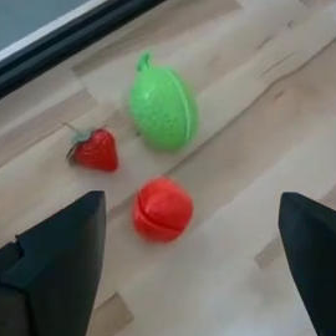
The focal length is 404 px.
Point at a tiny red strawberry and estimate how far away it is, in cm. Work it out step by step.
Location: (95, 149)
Endpoints: (73, 144), (117, 151)
Size in pixels = sqrt((117 - 73)**2 + (151 - 144)**2) = 45 px
Actual size ~ 3.4 cm
Distance from the camera = focal length * actual size / size in pixels = 404 * 3.4 / 45 = 30.5 cm
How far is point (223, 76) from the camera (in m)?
0.362
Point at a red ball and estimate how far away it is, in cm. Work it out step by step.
Location: (163, 209)
Endpoints: (138, 234), (183, 189)
Size in pixels = sqrt((183 - 138)**2 + (234 - 189)**2) = 64 px
Actual size ~ 4.4 cm
Distance from the camera = focal length * actual size / size in pixels = 404 * 4.4 / 64 = 27.8 cm
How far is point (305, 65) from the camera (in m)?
0.372
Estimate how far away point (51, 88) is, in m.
0.347
